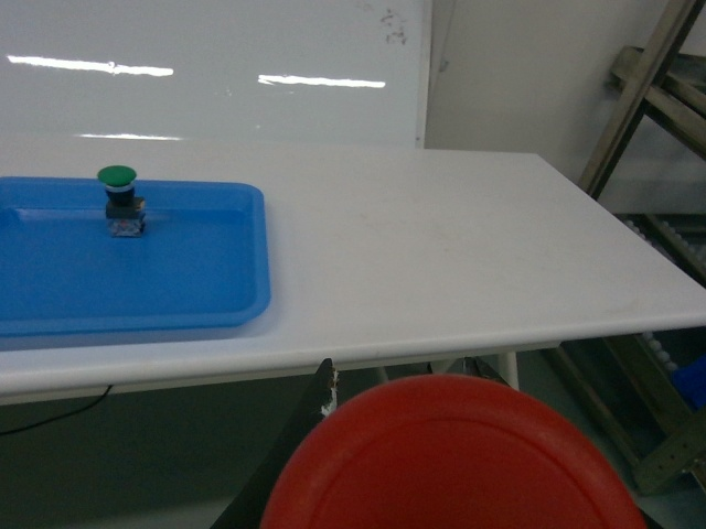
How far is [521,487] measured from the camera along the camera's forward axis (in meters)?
0.066

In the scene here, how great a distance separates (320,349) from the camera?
434mm

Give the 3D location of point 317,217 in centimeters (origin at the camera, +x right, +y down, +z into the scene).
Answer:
(-6.5, -8.5, 61.1)

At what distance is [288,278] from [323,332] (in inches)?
3.47

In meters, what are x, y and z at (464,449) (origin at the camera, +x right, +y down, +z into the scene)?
(0.016, 0.027, 0.070)

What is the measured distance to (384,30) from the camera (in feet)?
2.606

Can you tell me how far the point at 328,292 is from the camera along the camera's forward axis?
0.498 meters

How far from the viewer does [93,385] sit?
0.387 meters

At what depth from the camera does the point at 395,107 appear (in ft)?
2.751

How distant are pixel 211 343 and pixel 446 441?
0.382m

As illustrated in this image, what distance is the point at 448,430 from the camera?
0.072 m

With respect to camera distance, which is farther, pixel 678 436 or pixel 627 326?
pixel 678 436

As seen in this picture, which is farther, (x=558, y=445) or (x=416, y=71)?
(x=416, y=71)

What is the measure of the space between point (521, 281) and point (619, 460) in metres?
0.959

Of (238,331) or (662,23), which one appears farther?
(662,23)

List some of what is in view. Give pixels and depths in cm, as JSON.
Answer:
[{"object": "red button", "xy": [452, 468], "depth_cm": 6.8}]

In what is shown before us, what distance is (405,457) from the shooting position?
0.226 ft
